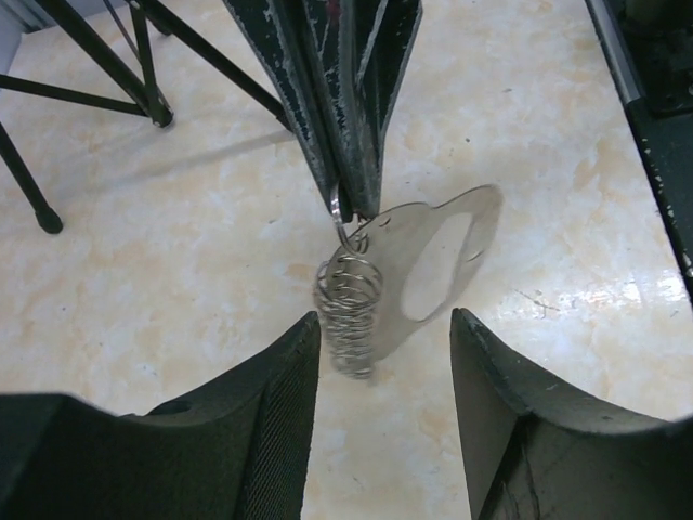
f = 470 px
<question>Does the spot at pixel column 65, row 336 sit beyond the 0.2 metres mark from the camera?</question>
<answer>Yes.</answer>
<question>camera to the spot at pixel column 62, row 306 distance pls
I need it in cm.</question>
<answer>The camera is 45.5 centimetres from the spot at pixel column 62, row 306.</answer>
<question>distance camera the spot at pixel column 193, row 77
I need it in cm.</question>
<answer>53.9 centimetres.</answer>
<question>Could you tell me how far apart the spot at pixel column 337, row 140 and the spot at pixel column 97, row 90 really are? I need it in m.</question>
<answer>Around 0.571 metres.</answer>
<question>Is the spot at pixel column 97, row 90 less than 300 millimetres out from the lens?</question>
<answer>No.</answer>
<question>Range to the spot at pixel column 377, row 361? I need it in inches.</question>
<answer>The spot at pixel column 377, row 361 sits about 13.3 inches away.</answer>
